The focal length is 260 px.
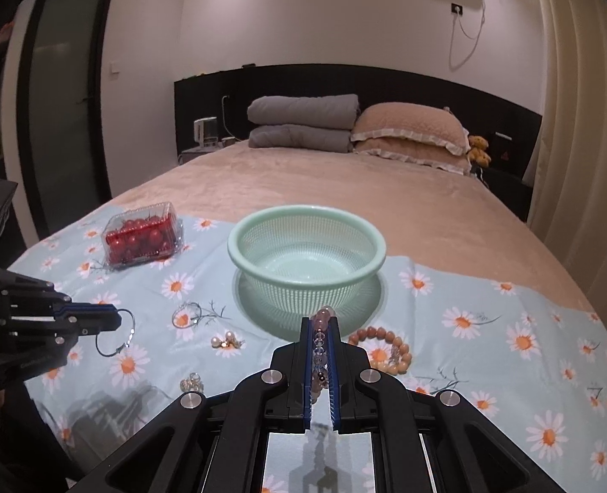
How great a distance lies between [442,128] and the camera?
1.159 meters

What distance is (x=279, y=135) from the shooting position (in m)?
1.389

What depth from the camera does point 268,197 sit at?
663 millimetres

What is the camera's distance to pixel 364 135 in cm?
133.6

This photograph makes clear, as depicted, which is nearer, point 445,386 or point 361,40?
point 445,386

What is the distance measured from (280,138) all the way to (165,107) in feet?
4.505

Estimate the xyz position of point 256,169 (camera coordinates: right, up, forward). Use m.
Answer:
(-0.175, 0.289, 0.942)

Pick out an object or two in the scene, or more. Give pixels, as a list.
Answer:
- hoop (119, 339)
- mint green mesh basket (306, 250)
- pale purple bead bracelet (320, 343)

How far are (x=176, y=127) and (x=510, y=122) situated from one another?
275.4 centimetres

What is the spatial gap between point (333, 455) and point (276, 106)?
153.5cm

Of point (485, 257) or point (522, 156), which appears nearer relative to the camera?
point (485, 257)

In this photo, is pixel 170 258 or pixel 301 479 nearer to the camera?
pixel 301 479

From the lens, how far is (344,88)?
1534 mm

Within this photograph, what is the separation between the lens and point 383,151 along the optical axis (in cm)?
133.2

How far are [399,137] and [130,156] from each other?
77.03 inches

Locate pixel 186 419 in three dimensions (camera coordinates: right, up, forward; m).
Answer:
(-0.030, -0.042, 0.050)

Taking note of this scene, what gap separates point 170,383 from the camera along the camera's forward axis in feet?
0.726

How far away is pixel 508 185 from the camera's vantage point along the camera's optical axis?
4.102 ft
